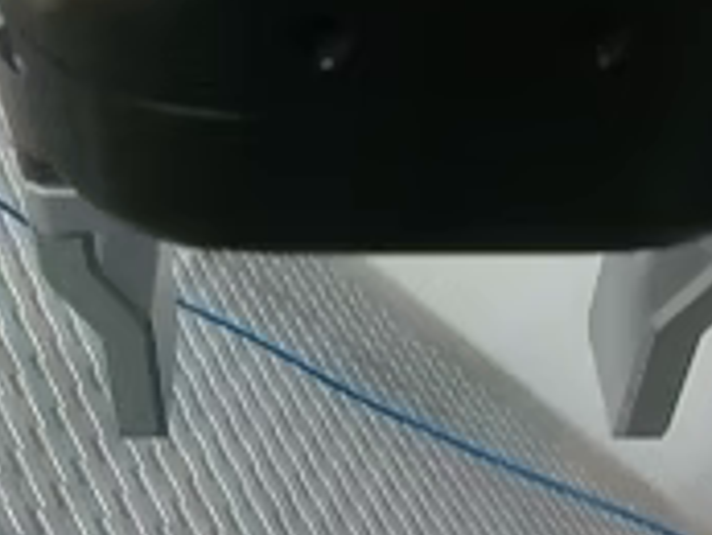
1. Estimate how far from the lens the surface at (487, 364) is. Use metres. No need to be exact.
I'd say 0.84 metres.
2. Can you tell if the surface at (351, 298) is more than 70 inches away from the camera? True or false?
False.
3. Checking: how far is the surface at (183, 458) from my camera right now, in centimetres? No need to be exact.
51 centimetres or so.
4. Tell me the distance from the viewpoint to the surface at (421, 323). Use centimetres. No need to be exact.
The depth is 82 centimetres.
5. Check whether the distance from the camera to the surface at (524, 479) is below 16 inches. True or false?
False.
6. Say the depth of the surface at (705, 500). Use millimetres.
1027 millimetres or so.
